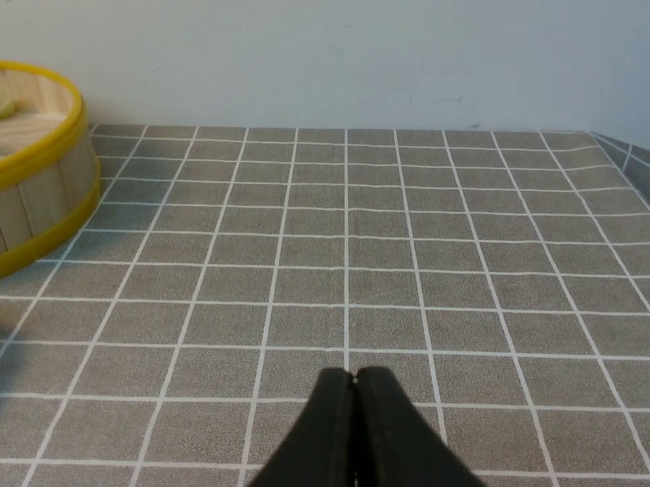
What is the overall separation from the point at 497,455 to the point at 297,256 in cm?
19.5

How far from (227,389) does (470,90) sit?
39.3 cm

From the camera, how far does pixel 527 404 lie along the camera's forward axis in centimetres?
31.9

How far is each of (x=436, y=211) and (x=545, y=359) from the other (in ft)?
0.549

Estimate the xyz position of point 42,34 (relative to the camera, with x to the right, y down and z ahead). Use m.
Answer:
(-0.252, -0.187, 0.559)

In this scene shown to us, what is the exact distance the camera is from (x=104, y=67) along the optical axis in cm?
57.6

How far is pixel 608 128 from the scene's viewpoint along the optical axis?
60.8 centimetres

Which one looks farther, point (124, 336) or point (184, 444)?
point (124, 336)

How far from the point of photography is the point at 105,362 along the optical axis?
340mm

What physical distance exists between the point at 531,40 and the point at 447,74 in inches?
3.07

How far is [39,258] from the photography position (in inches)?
16.48

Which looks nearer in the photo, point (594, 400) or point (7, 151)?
point (594, 400)

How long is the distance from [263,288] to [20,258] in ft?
0.524

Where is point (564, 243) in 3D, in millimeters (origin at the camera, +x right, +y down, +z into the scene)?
(175, 0, 447)

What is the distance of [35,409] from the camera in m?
0.312

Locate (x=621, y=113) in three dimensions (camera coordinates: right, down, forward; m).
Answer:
(0.289, -0.127, 0.598)

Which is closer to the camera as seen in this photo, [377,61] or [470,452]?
[470,452]

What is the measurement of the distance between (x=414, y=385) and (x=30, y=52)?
0.469 m

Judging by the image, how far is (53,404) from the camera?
31.4cm

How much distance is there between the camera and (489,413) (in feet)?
1.028

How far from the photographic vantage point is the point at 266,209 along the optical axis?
0.481m

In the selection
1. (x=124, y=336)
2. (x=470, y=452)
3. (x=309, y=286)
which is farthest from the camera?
(x=309, y=286)

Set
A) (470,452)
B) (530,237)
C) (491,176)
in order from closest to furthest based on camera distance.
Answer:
(470,452) < (530,237) < (491,176)
